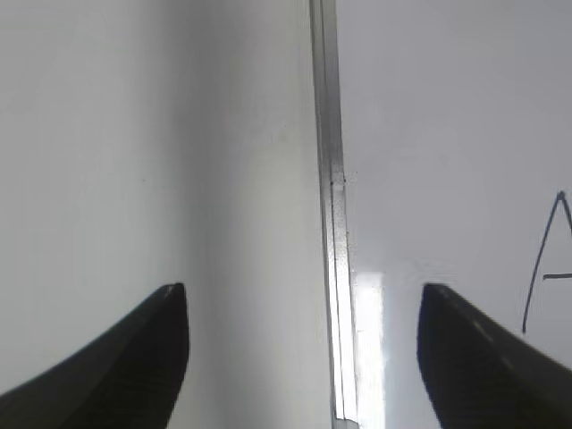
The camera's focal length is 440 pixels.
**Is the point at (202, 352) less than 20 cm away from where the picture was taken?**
no

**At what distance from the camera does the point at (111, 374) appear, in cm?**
~8 cm

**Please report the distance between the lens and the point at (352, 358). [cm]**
~35 cm

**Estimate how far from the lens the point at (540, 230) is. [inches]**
~13 in

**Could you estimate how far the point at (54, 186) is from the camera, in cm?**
~35 cm

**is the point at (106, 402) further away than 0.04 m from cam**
yes

